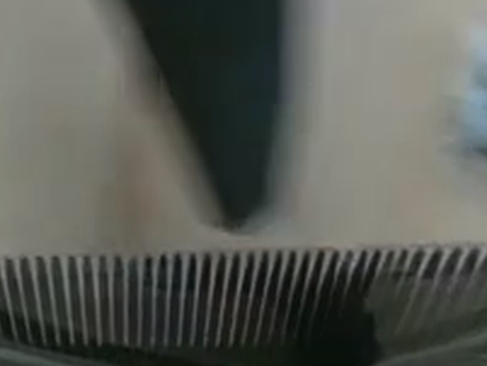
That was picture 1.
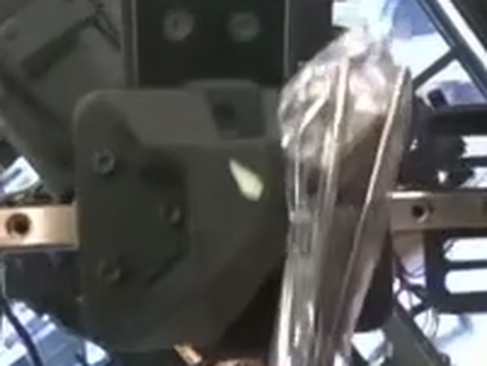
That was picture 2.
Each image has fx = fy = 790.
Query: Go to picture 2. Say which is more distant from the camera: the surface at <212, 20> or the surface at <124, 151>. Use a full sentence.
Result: As for the surface at <212, 20> and the surface at <124, 151>, the farther away is the surface at <212, 20>.
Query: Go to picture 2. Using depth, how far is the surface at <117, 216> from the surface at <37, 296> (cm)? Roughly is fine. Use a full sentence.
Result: As the crow flies, the surface at <117, 216> to the surface at <37, 296> is 3 centimeters.
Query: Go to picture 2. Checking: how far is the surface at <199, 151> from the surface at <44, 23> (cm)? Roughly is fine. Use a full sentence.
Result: The actual distance between the surface at <199, 151> and the surface at <44, 23> is close to 11 centimeters.
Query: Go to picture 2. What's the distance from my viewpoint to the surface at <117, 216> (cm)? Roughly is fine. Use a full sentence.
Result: Measured from the camera, the surface at <117, 216> is 18 centimeters away.
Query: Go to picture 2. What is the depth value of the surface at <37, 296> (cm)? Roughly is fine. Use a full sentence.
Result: Along the camera's viewing axis, the surface at <37, 296> is 19 centimeters out.
